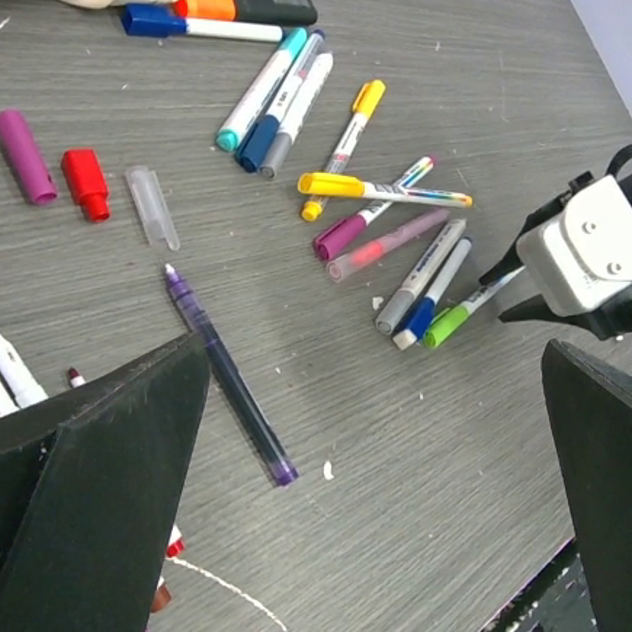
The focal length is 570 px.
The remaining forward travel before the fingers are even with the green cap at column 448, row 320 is 13.4 cm.
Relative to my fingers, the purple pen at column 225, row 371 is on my left.
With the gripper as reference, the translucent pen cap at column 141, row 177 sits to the left.
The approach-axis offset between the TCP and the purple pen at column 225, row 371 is 5.9 cm.
